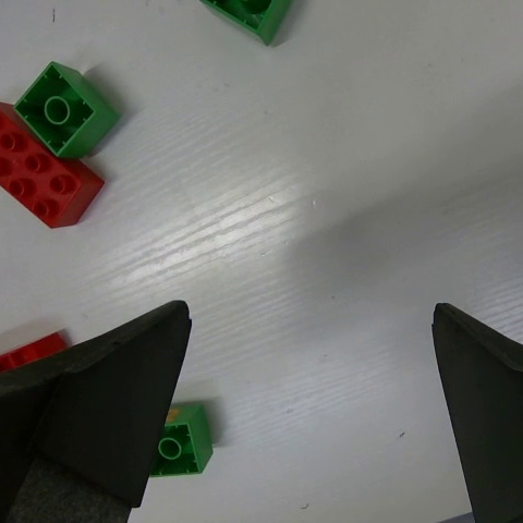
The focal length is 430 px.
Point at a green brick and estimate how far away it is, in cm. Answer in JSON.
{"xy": [62, 108], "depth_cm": 21.1}
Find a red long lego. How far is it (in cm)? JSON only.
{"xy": [56, 187], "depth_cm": 21.3}
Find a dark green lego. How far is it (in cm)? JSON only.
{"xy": [262, 16], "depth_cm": 20.0}
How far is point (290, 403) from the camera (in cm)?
24.3
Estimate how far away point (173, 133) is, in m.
0.222
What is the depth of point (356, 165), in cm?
21.5
